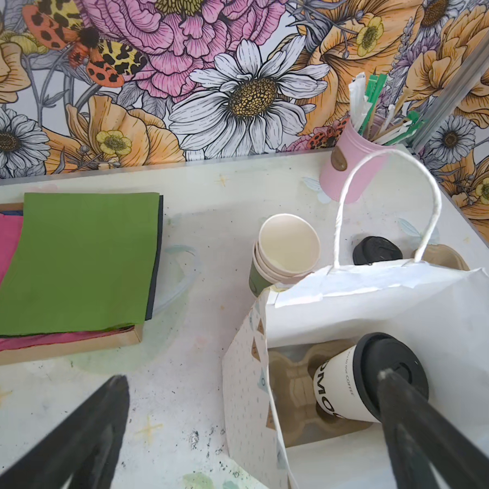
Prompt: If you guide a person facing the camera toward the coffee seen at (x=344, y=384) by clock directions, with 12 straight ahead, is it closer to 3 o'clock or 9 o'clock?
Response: 9 o'clock

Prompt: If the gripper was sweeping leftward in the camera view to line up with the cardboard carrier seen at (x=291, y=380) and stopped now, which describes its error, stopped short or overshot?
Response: overshot

